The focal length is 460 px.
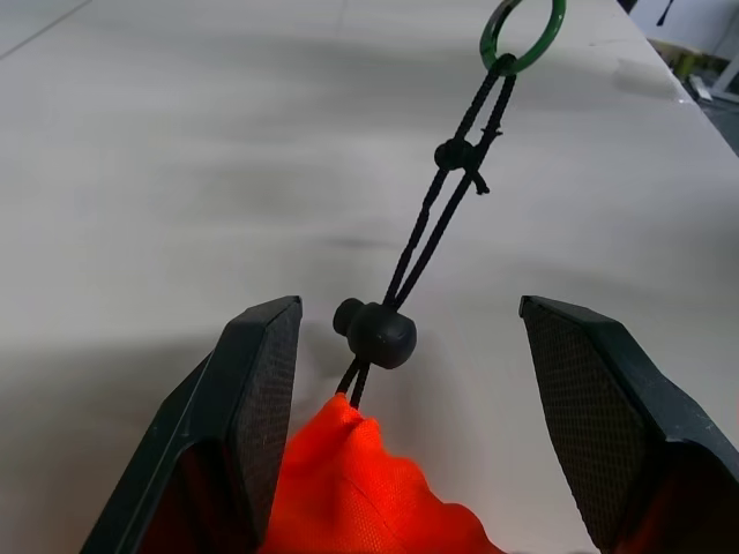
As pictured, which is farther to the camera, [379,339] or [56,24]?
[56,24]

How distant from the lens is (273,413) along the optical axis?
3.16 inches

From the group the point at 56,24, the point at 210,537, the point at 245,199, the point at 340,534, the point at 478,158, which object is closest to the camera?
the point at 210,537

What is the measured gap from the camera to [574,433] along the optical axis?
78 mm

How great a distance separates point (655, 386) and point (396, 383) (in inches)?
2.61

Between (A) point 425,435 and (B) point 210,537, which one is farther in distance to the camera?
(A) point 425,435

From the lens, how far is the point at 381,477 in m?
0.092

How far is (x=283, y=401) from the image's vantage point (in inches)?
3.50

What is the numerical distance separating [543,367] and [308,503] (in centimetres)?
5.4

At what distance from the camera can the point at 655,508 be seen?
0.062 m

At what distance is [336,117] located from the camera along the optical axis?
0.204 metres

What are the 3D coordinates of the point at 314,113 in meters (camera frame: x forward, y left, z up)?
(0.203, 0.024, 0.075)

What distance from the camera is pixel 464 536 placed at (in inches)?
3.42

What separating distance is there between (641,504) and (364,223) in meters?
0.117

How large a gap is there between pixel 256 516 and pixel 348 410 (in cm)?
3.6

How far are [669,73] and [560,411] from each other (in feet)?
1.108

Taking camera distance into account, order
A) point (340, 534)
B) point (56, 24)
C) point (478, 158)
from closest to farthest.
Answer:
1. point (340, 534)
2. point (478, 158)
3. point (56, 24)

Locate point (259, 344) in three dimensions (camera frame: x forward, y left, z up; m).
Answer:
(0.075, 0.018, -0.011)

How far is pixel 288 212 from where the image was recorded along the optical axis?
0.158 meters

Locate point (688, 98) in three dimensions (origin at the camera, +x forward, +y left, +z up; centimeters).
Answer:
(29.3, -20.9, 11.9)

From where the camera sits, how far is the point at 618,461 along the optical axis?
6.5 centimetres

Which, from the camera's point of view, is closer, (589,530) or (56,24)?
(589,530)
